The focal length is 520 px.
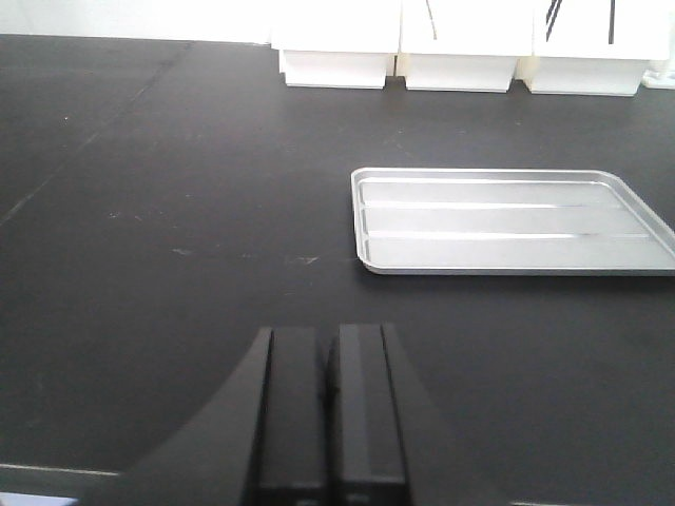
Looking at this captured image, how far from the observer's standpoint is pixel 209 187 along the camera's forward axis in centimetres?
46.0

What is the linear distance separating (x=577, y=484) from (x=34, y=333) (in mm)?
303

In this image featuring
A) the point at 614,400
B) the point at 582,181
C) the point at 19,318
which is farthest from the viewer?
the point at 582,181

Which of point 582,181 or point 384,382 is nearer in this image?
point 384,382

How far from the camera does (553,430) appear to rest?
263 millimetres

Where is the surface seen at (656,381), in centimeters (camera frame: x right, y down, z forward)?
(18.2, 8.3, 28.8)

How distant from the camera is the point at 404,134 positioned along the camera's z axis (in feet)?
1.839

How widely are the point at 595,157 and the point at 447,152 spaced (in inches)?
5.72

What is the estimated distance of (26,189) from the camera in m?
0.454

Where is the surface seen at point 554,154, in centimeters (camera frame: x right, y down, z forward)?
(22.9, -7.6, 52.5)

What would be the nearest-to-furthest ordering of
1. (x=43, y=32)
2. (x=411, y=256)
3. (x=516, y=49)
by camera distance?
(x=411, y=256) → (x=516, y=49) → (x=43, y=32)

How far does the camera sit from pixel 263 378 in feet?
0.306

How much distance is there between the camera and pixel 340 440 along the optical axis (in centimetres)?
8.1

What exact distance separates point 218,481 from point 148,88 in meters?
0.683

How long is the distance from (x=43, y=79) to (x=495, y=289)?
25.86 inches

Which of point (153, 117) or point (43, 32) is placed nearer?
point (153, 117)

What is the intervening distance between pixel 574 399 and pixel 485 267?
111mm

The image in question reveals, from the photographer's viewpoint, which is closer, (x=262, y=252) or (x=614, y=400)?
(x=614, y=400)

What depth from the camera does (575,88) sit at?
658mm

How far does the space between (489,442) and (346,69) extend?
508 millimetres

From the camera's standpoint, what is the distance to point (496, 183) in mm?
465

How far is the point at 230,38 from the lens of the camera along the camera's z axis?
2.876ft

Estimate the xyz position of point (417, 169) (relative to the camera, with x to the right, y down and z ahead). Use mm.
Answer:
(83, -56, 472)
